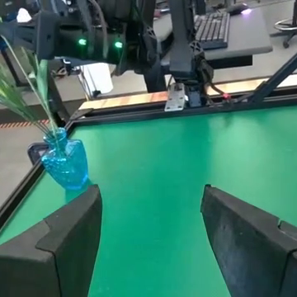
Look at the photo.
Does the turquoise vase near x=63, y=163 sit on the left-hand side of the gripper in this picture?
yep
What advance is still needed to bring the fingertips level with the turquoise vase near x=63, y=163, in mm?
about 379 mm
